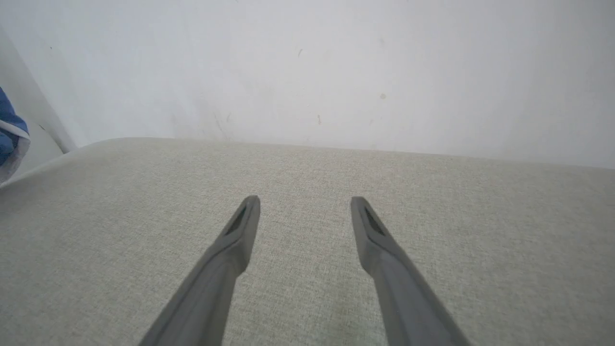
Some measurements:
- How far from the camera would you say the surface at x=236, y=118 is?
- ~567 mm
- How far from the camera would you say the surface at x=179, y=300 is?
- ~60 mm
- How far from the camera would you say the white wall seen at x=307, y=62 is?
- ~440 mm
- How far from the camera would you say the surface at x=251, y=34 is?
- ~444 mm
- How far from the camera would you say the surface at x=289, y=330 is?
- ~133 mm
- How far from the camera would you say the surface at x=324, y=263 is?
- ~168 mm
